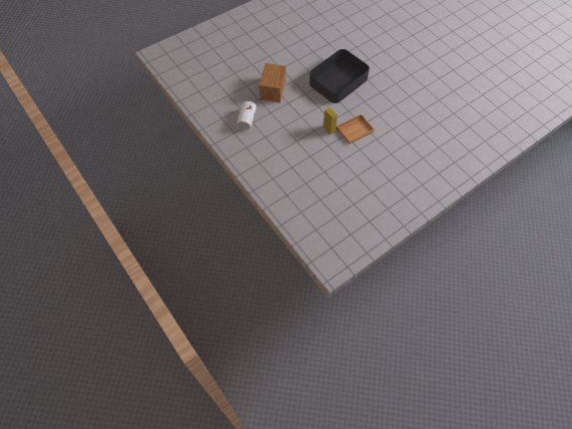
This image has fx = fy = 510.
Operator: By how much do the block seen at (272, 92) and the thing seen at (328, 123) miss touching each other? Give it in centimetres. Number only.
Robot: 12
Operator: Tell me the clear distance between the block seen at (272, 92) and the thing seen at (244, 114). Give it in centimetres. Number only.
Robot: 4
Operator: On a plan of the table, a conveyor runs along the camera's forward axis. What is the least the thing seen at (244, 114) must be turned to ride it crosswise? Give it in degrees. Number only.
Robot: 80
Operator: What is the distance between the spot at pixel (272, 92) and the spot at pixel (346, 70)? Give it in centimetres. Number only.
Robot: 21
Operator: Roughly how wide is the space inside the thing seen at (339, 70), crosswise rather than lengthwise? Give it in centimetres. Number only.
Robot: 9
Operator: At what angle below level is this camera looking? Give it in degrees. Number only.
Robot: 61
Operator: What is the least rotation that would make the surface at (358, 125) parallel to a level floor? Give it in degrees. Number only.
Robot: 1
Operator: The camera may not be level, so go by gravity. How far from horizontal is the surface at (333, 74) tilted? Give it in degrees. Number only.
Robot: 0
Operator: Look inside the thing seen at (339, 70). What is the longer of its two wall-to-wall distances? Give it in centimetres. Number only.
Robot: 13
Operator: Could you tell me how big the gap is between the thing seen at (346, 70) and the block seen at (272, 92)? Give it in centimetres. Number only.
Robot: 6
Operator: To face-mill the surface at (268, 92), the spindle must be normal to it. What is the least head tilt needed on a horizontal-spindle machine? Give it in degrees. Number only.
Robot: 0
